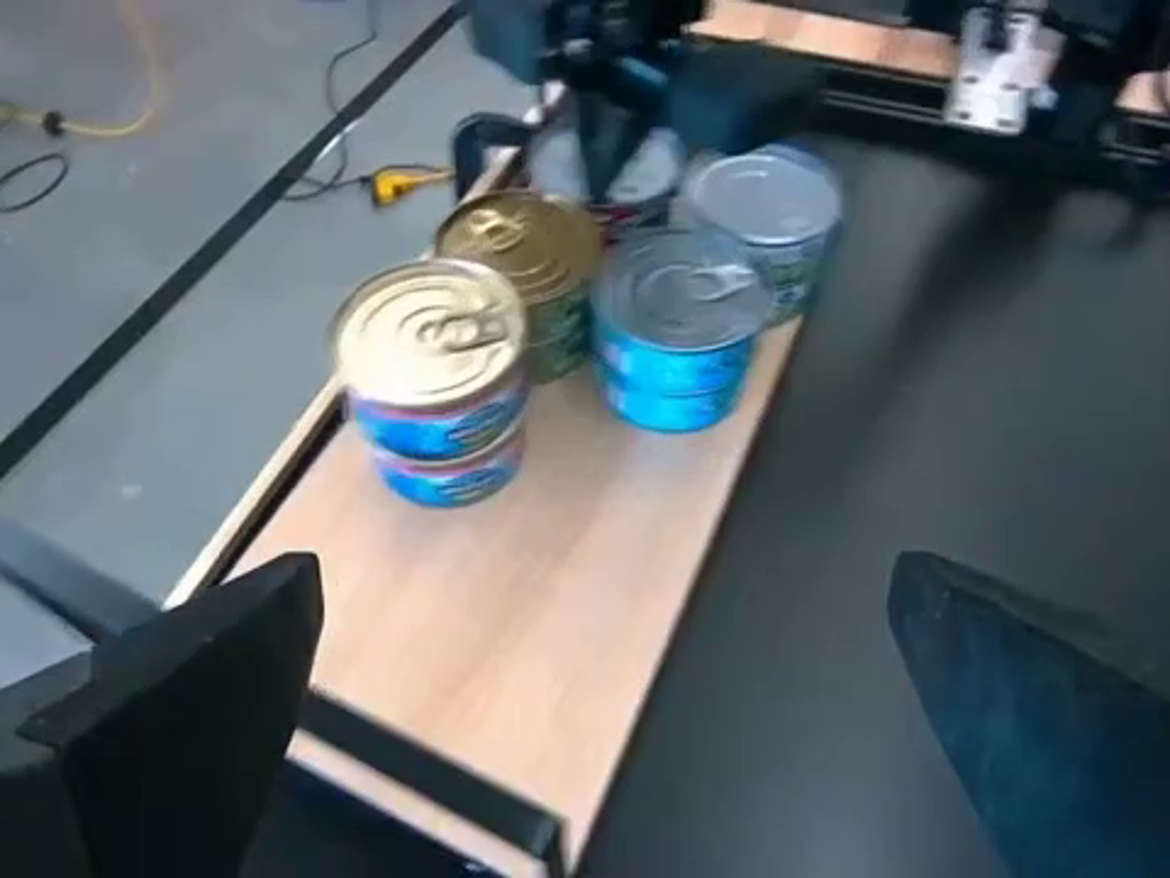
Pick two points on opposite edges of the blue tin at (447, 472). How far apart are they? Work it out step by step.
True size ≈ 6.4 cm
Edges: (387, 484), (519, 459)
Size in the image = √((519 - 387)² + (484 - 459)²) = 134 px
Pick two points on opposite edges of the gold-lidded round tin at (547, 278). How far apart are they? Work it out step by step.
True size ≈ 9.3 cm
Edges: (483, 196), (588, 330)
Size in the image = √((588 - 483)² + (330 - 196)²) = 170 px
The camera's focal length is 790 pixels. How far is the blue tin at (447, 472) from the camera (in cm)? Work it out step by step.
Distance = focal length × true size / size in the image = 790 × 6.4 / 134 = 37.7 cm
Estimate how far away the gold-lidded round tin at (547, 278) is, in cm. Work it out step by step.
Distance = focal length × true size / size in the image = 790 × 9.3 / 170 = 43.2 cm
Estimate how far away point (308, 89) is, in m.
2.158
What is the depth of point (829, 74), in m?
0.652
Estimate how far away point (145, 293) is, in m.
1.717
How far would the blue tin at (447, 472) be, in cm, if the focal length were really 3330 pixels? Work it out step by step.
Distance = focal length × true size / size in the image = 3330 × 6.4 / 134 = 159.0 cm
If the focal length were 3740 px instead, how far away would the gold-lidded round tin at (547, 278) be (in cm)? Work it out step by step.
Distance = focal length × true size / size in the image = 3740 × 9.3 / 170 = 204.6 cm
